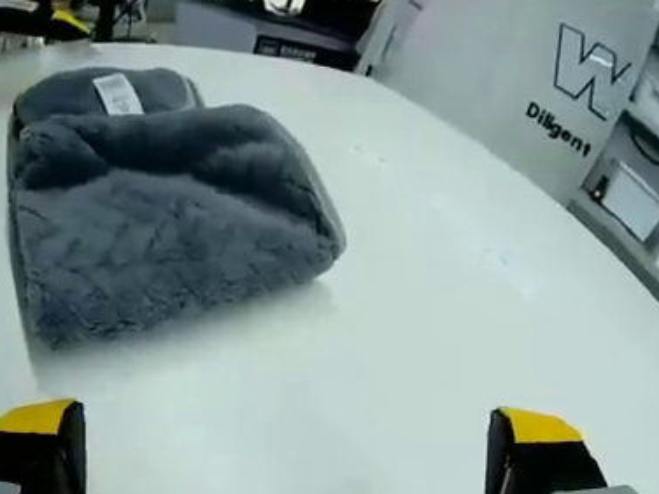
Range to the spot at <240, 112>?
About 8.3 inches from the camera.

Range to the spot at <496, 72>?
About 86.0 inches from the camera.

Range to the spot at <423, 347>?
About 8.8 inches from the camera.

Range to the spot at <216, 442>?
About 5.2 inches from the camera.

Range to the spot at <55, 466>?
About 2.1 inches from the camera.

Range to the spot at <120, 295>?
About 5.3 inches from the camera.

